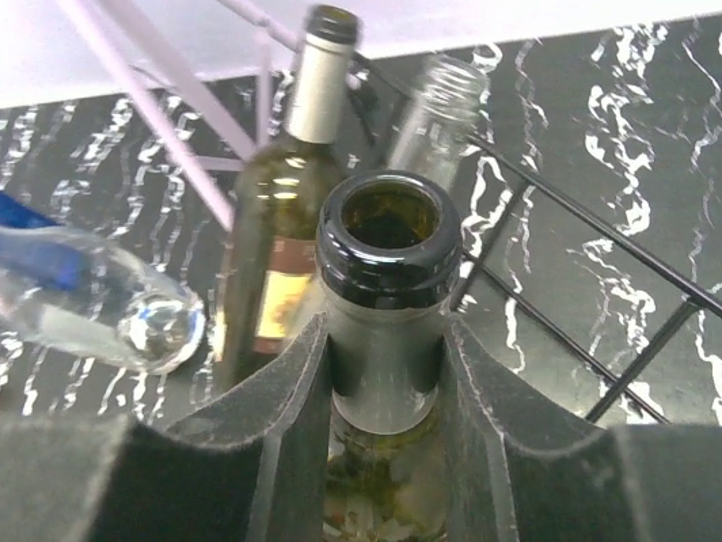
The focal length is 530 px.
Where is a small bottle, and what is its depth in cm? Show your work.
Pixel: (428, 147)
Opposite edges: (410, 107), (470, 132)
Span in the image = √((470 − 410)² + (132 − 107)²) = 65 px
True span ≈ 2.9 cm
Distance = focal length × true span / span in the image = 530 × 2.9 / 65 = 23.6 cm
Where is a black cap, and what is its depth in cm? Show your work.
Pixel: (413, 276)
Opposite edges: (318, 239), (460, 239)
Span in the image = 460 − 318 = 142 px
True span ≈ 2.7 cm
Distance = focal length × true span / span in the image = 530 × 2.7 / 142 = 10.1 cm
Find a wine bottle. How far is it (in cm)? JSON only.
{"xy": [287, 182], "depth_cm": 30.9}
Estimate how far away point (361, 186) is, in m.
0.11
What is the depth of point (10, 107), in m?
0.73
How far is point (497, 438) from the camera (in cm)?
6.5
